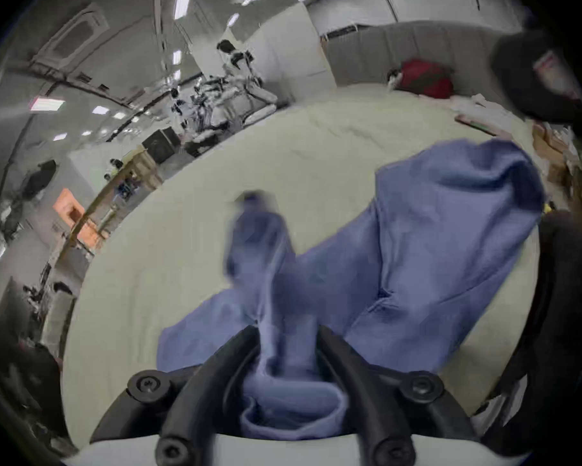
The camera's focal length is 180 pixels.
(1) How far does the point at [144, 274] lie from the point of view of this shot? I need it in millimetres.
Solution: 280 millimetres.
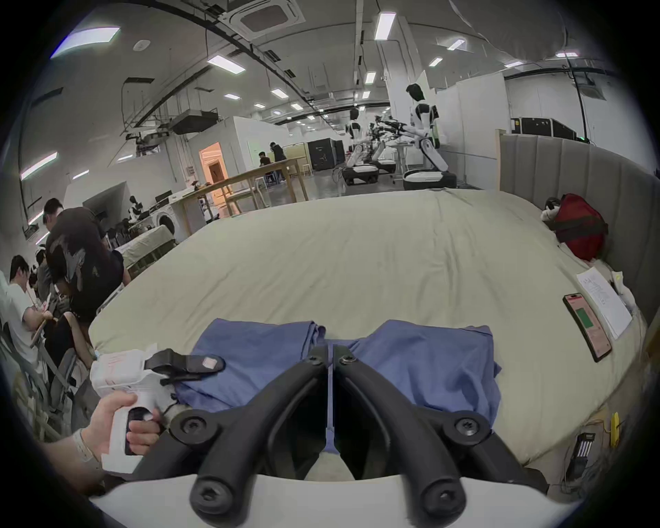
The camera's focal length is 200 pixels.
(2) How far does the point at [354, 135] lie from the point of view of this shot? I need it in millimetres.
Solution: 3111 millimetres.
